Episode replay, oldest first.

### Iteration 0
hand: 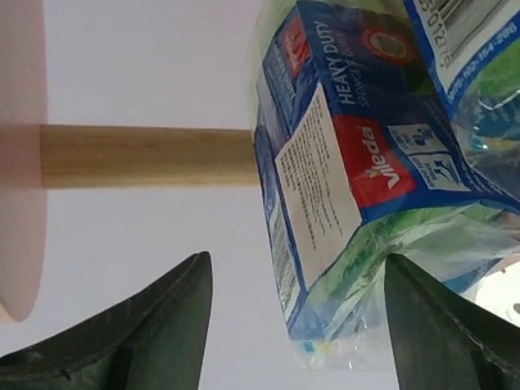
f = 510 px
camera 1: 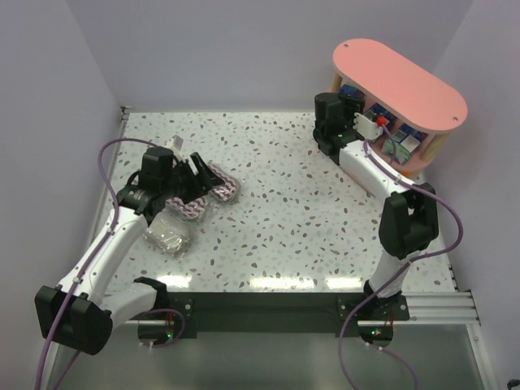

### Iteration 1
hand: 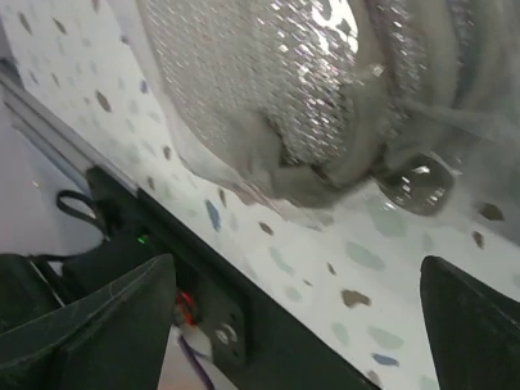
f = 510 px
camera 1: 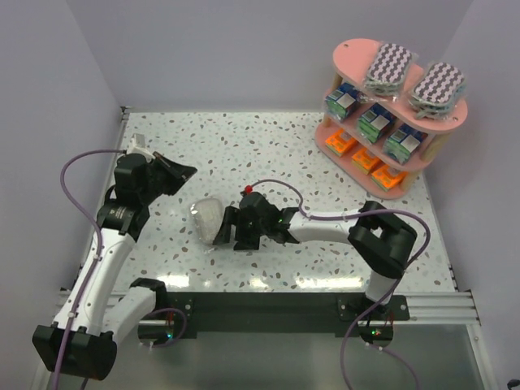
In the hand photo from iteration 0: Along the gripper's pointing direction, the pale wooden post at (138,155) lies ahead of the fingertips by 8 cm.
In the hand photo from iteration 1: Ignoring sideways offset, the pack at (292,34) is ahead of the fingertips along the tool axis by 2 cm.
